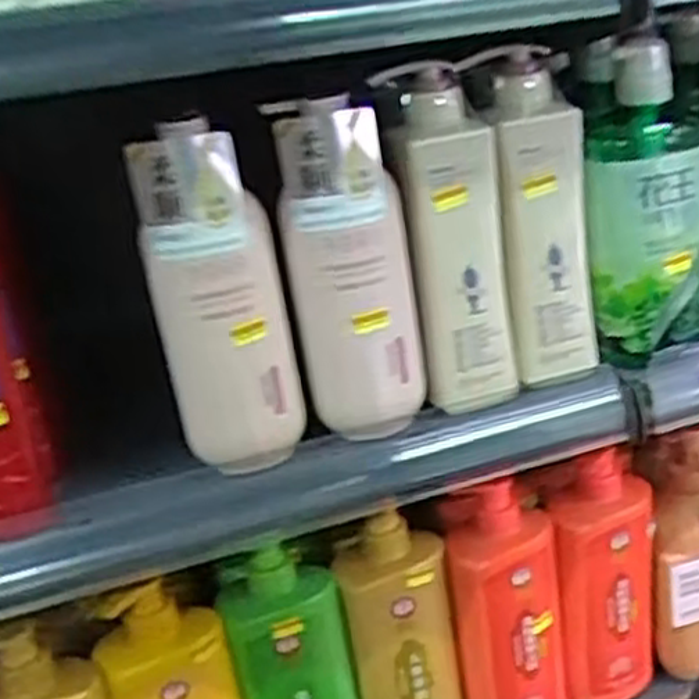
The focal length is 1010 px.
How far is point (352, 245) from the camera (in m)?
0.60
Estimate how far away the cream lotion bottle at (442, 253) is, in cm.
66.0
